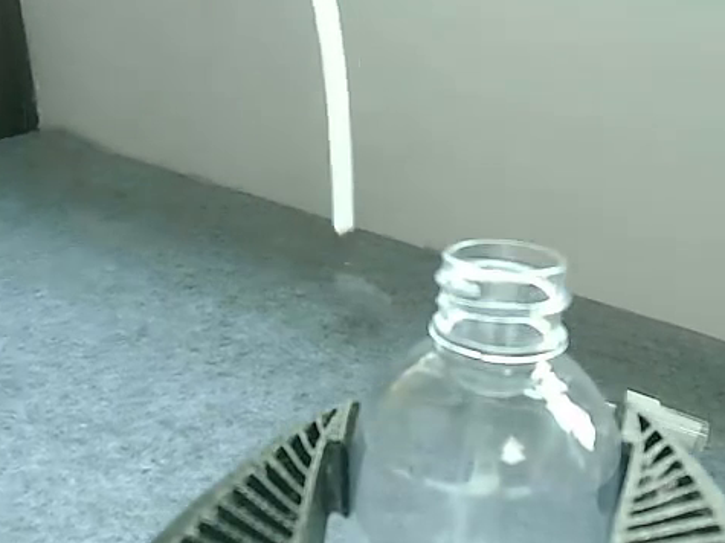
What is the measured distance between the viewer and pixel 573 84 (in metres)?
0.431

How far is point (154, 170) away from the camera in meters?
0.657

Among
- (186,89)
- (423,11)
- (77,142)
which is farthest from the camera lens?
(77,142)

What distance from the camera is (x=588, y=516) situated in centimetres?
10.1

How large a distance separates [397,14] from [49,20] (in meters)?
0.382

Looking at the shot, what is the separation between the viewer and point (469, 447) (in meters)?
0.101

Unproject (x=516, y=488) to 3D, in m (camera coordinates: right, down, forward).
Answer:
(0.022, 0.032, 0.098)

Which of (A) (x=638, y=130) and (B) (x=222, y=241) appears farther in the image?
(B) (x=222, y=241)

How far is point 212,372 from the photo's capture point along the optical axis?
1.220 feet

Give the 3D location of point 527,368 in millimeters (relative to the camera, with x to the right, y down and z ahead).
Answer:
(25, 15, 103)

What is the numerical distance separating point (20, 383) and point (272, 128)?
0.300 meters

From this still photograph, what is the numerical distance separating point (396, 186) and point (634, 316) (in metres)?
0.202

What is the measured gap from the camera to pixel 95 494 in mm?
291

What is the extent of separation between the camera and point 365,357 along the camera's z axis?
1.284 feet

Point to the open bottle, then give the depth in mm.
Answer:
(493, 501), 99 mm

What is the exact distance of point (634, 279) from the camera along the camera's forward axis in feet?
1.481

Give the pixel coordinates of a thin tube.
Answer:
[335,87]

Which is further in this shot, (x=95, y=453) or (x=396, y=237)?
(x=396, y=237)

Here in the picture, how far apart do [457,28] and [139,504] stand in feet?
1.138
